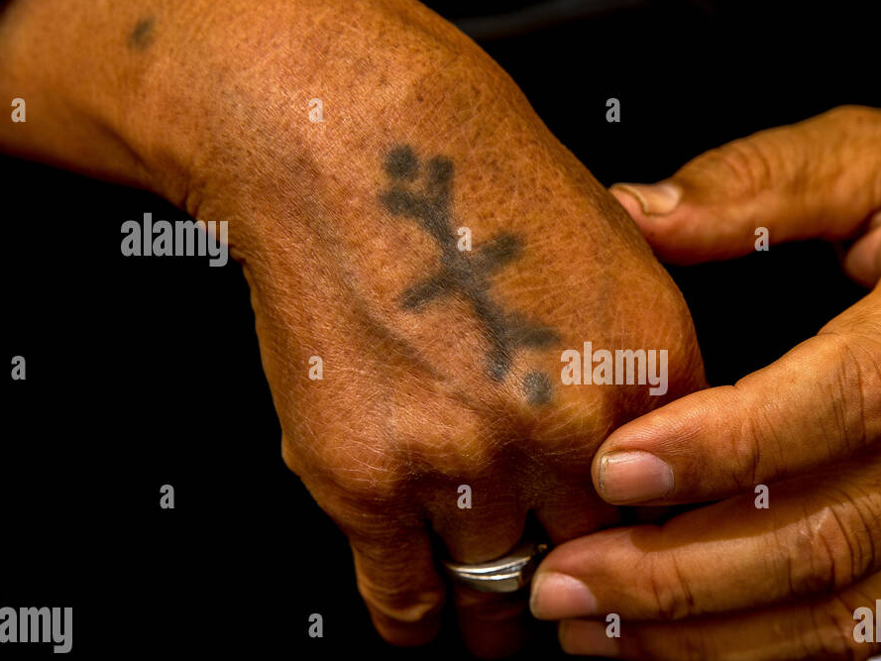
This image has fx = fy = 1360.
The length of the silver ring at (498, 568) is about 0.02 meters.
